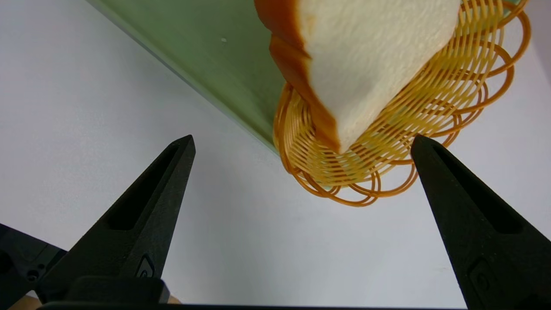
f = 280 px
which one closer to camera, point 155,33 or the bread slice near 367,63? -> The bread slice near 367,63.
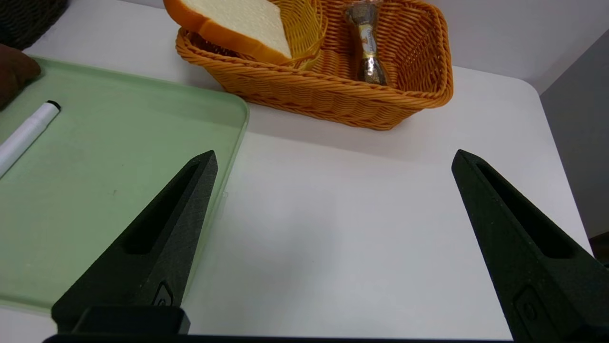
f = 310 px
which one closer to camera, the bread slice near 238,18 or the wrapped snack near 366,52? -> The bread slice.
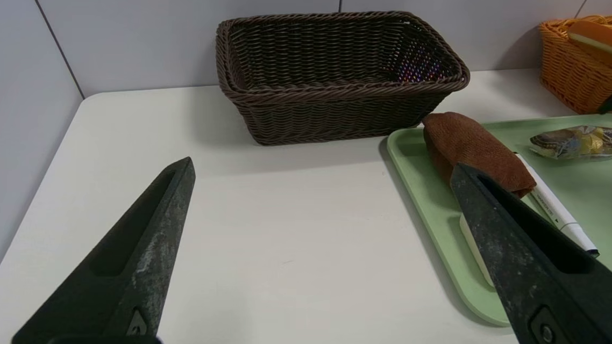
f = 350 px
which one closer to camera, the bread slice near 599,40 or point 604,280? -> Point 604,280.
